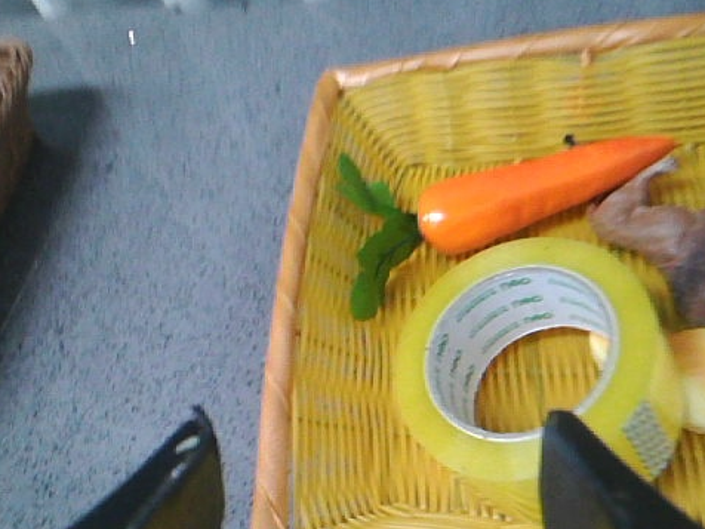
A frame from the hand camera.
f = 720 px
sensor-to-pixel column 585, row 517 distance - 3 inches
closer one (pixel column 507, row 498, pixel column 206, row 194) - pixel column 507, row 498
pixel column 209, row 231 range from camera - 19 inches
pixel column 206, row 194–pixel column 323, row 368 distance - 8 inches
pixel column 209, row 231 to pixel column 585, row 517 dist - 16 inches
